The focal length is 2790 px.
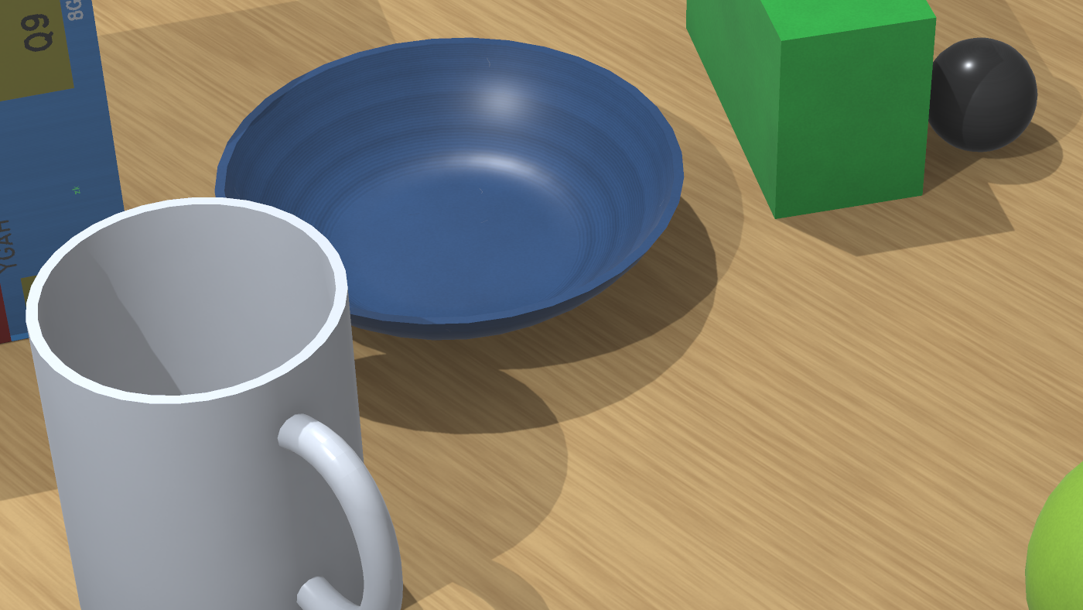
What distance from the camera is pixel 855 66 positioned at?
0.858 meters

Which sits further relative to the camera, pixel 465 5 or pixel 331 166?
pixel 465 5

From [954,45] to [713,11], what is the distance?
0.082 metres

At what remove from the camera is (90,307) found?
740mm

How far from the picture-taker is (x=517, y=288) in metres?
0.861

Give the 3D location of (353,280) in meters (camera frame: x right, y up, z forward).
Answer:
(-0.058, 0.008, 0.866)

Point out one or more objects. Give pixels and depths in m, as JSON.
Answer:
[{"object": "ball", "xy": [981, 94], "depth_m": 0.888}, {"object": "mug", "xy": [216, 457], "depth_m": 0.690}]

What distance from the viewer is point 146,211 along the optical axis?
0.735m

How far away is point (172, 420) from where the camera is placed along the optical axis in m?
0.681

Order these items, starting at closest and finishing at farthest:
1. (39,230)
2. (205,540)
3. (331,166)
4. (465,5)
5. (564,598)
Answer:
(205,540) → (564,598) → (39,230) → (331,166) → (465,5)

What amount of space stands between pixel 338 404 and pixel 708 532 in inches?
5.04

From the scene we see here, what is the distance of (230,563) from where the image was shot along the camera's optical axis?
2.341ft

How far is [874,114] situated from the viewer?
2.860ft

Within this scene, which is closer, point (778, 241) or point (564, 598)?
point (564, 598)

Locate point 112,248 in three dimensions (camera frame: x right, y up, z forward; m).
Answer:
(-0.113, 0.015, 0.736)

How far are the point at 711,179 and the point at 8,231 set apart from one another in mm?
228

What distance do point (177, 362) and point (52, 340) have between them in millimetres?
54

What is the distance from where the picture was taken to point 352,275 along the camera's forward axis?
867 mm
